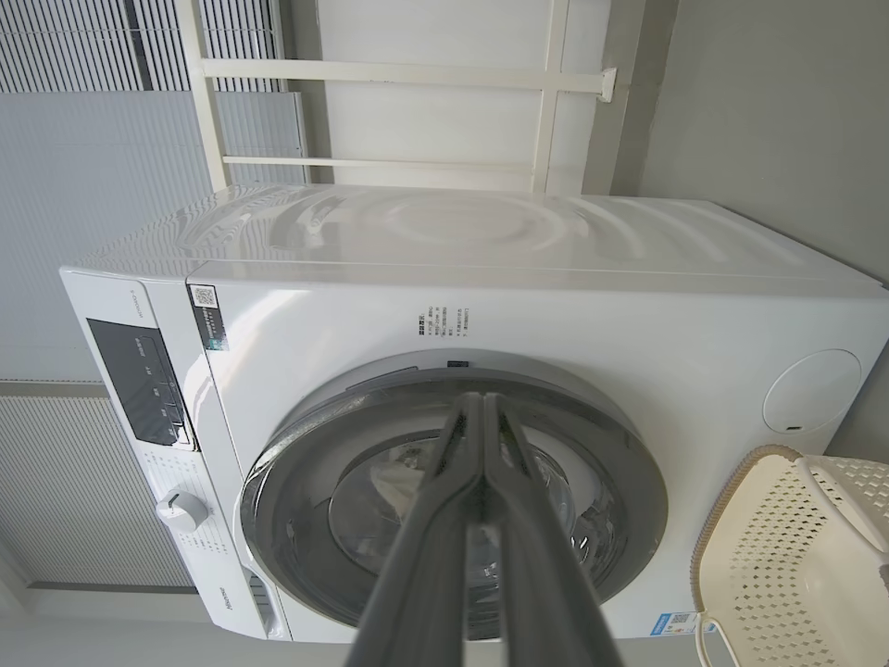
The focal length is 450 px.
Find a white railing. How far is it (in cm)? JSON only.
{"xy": [554, 81], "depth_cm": 96.4}
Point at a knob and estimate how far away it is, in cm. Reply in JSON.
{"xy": [183, 510], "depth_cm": 50.6}
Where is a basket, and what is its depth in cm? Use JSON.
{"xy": [850, 577], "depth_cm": 50.0}
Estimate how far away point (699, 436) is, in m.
0.475
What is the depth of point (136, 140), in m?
1.040
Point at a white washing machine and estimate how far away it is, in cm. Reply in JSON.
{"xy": [298, 313], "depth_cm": 39.3}
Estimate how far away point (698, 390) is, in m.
0.445
